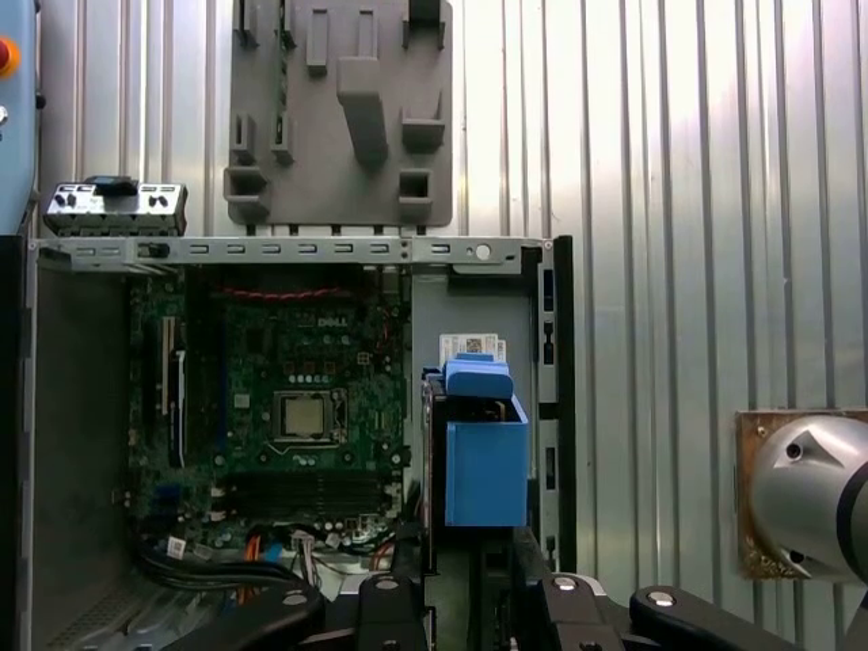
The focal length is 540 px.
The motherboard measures 243 mm across.
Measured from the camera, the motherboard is 478 mm away.
